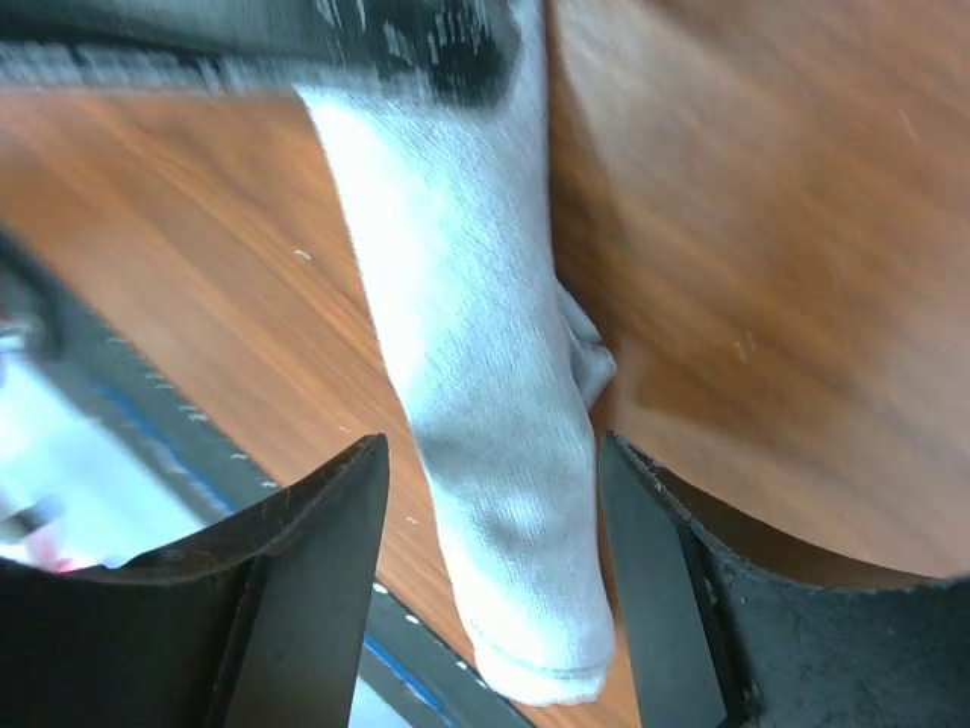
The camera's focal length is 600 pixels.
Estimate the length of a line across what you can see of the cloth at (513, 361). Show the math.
True size ≈ 5.3 cm
Edges: (398, 397), (597, 336)
Size in pixels = √((597 − 398)² + (397 − 336)²) = 208 px
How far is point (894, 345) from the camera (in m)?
0.121
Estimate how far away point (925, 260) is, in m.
0.111
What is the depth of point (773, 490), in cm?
15.4
